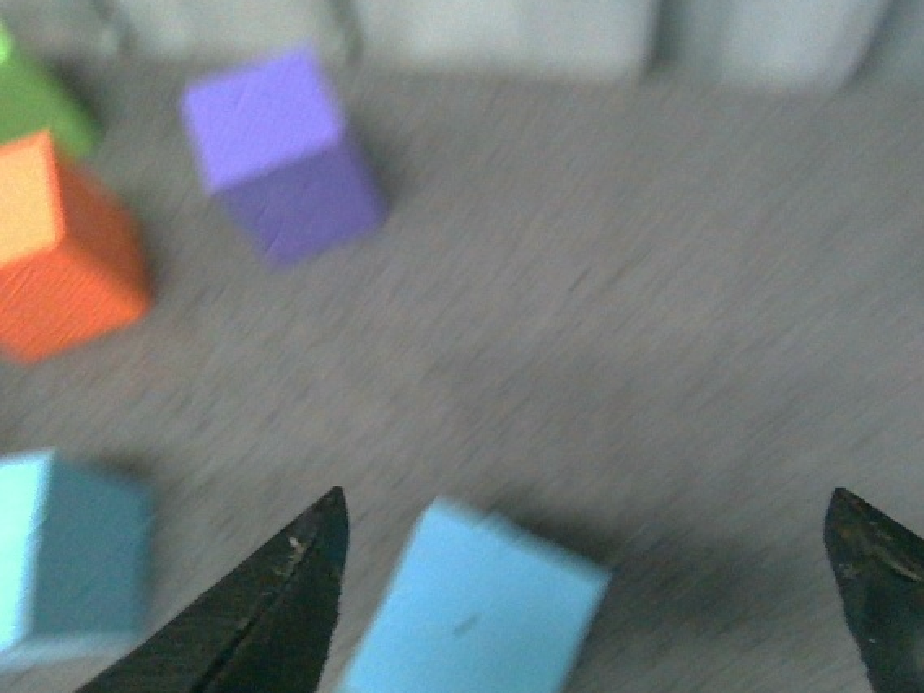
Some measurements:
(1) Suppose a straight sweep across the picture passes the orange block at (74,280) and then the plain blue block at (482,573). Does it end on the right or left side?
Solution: Right.
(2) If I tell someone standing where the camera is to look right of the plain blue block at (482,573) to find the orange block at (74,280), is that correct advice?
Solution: No.
